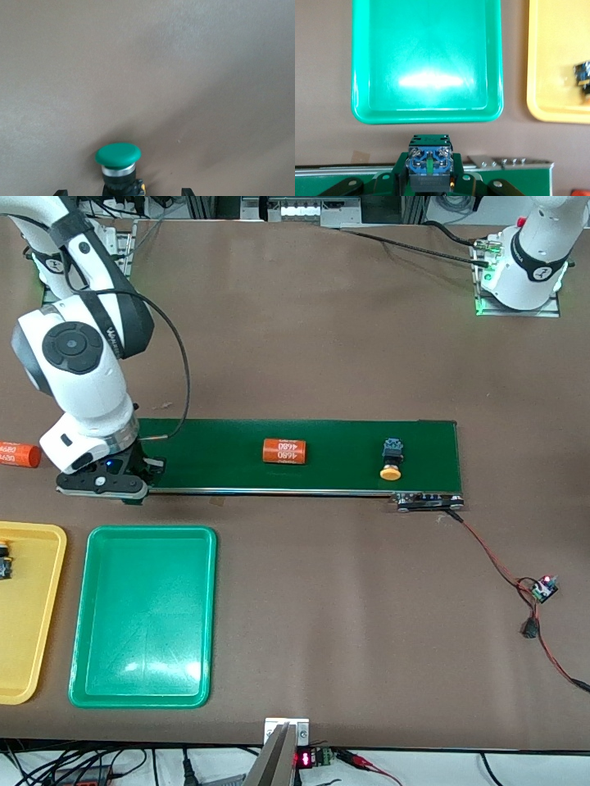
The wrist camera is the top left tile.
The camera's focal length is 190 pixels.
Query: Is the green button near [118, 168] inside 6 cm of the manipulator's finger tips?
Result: yep
